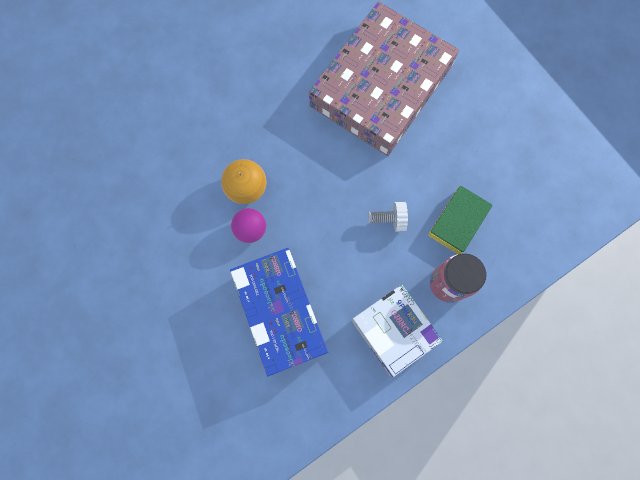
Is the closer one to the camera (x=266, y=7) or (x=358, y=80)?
(x=358, y=80)

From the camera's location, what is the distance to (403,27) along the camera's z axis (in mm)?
883

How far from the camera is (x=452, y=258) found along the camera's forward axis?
74.2cm

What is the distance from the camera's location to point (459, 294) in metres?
0.747

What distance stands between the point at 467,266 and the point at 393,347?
163mm

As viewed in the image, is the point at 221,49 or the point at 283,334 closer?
the point at 283,334

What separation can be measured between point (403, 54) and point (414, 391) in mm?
913

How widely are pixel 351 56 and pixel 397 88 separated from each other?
96mm

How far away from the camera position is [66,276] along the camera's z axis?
847mm

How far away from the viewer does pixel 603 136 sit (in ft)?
2.939

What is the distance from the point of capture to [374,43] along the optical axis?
87.6 cm

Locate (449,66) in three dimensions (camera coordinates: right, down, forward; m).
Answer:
(0.224, -0.300, 0.891)

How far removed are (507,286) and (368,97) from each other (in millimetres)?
385

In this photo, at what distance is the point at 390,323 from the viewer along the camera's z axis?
78.2 cm

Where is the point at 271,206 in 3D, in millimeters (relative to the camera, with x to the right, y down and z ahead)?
(-82, -57, 871)

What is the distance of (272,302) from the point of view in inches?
30.33

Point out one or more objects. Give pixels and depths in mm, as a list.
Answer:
- jar (458, 278): 735 mm
